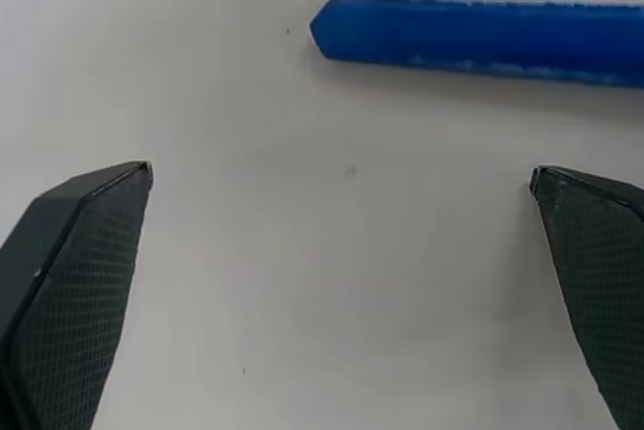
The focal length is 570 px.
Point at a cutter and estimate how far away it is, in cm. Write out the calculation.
Location: (539, 47)
Edges: (539, 77), (541, 3)
Span in pixels = sqrt((541 - 539)^2 + (77 - 3)^2) = 74 px
Actual span: about 1.3 cm
Depth = focal length * actual span / span in pixels = 570 * 1.3 / 74 = 10.0 cm
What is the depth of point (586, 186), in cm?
8.4
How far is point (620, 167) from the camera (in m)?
0.096
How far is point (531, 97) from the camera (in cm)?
10.4
